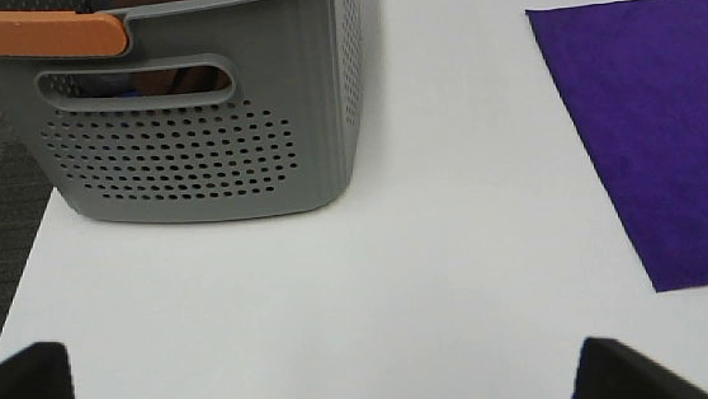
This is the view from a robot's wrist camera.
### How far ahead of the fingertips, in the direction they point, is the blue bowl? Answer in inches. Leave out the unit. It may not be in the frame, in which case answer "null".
null

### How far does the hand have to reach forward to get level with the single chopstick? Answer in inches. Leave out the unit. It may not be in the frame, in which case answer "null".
null

